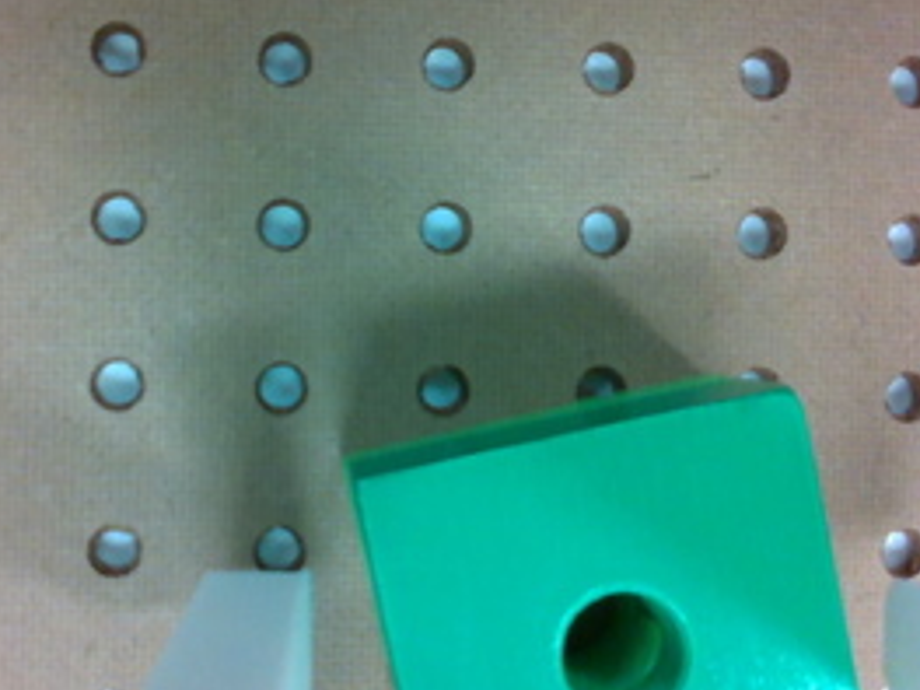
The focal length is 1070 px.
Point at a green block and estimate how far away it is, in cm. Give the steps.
Pixel: (610, 576)
Opposite edges: (384, 641), (831, 554)
Size in the image = sqrt((831 - 384)^2 + (641 - 554)^2) = 455 px
Real size ≈ 5.9 cm
Depth = focal length * real size / size in the image = 1070 * 5.9 / 455 = 13.9 cm
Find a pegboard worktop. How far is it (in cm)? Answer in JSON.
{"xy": [330, 120], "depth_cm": 16.6}
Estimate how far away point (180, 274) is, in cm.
16.5
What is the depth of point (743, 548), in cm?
14.1
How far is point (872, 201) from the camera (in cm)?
17.4
